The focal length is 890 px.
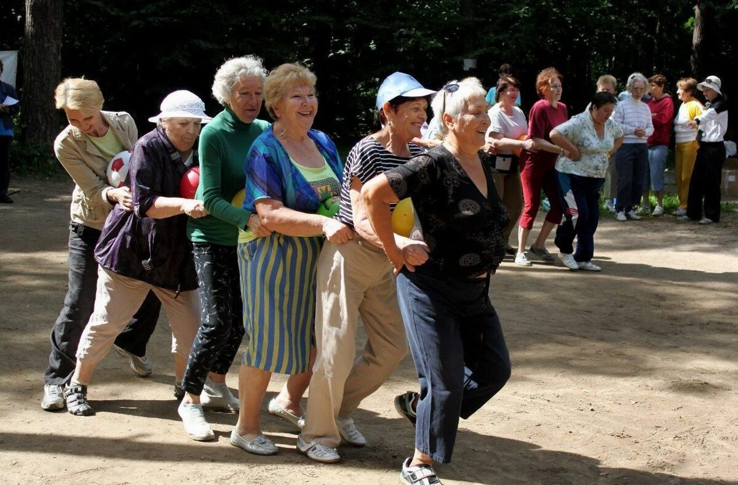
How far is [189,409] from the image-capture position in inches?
180

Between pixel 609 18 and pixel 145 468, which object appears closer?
pixel 145 468

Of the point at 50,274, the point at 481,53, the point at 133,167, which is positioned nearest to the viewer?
the point at 133,167

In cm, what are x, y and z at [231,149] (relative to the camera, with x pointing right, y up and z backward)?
(-68, 46, -441)

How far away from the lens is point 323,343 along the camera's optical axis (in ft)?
13.4

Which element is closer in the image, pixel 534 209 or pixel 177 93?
pixel 177 93

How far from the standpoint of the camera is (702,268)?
364 inches

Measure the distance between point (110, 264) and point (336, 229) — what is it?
1.47m

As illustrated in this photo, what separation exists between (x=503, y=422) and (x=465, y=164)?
1.70 meters

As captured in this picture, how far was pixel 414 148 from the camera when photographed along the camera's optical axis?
418 cm

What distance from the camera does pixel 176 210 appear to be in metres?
4.38

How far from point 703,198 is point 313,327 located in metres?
9.76

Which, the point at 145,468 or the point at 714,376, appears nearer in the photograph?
the point at 145,468

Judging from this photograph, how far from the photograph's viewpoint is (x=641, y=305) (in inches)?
301

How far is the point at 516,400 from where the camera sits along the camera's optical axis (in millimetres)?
5195

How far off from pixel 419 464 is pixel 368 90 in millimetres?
18720

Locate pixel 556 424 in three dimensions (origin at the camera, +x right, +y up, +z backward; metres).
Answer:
(1.01, -0.98, -4.80)

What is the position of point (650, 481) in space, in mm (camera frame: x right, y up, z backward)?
(1297, -1099, -4094)

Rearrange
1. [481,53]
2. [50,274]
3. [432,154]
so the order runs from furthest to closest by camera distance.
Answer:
[481,53]
[50,274]
[432,154]

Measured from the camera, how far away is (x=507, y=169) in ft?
28.3

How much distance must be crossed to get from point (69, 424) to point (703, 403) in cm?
354

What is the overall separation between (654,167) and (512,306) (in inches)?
247

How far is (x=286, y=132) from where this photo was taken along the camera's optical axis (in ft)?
13.7
